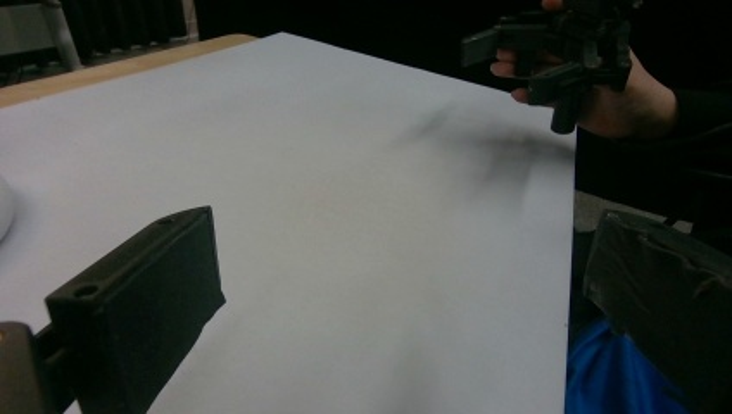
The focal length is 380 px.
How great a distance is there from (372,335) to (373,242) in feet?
0.25

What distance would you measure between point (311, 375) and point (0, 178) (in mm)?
243

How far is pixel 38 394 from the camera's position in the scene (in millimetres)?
47

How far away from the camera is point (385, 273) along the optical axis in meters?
0.25

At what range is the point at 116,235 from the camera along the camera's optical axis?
9.52 inches

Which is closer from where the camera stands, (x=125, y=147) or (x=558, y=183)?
(x=125, y=147)

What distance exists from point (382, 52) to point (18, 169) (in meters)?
0.85

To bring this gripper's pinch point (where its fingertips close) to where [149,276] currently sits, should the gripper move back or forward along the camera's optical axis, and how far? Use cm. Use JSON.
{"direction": "back", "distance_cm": 4.9}

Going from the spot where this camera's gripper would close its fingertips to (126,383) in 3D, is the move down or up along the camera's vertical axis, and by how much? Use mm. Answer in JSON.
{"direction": "down", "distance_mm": 21}

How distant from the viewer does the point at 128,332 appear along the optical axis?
0.200 feet

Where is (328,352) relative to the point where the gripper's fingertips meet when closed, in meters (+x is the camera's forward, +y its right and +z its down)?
(0.085, -0.029, 0.070)

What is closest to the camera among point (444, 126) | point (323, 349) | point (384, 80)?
point (323, 349)

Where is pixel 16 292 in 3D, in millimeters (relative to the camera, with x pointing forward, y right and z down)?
(201, -188, 46)

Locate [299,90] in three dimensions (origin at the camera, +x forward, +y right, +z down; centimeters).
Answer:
(47.1, -8.4, -14.7)

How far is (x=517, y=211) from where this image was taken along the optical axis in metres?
0.32

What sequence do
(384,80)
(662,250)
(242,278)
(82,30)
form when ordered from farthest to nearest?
(82,30) → (384,80) → (242,278) → (662,250)

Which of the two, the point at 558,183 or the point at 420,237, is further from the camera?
the point at 558,183

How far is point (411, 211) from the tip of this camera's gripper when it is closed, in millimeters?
194

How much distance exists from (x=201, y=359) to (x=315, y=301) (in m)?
0.07

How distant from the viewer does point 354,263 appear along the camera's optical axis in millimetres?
252

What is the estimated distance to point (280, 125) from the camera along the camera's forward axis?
391 mm

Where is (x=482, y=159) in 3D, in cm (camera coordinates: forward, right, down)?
(38.9, 12.1, -5.0)

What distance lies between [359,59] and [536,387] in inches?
20.96

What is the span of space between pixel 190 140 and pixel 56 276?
16.8cm

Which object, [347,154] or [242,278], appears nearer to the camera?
[242,278]

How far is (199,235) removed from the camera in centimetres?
7.8

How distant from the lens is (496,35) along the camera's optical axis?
1.157 feet
